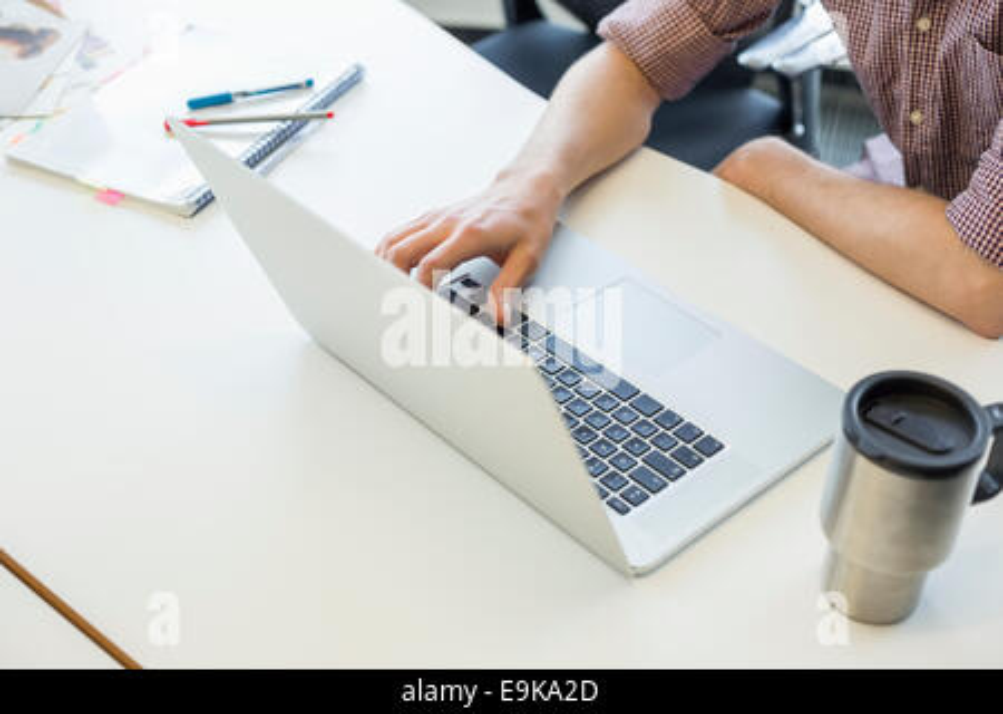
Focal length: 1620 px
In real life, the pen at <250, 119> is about 5.4 inches long.
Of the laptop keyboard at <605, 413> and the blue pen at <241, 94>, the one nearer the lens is the laptop keyboard.
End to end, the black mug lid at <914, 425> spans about 3.0 inches.
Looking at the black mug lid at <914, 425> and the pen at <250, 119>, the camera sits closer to the black mug lid.
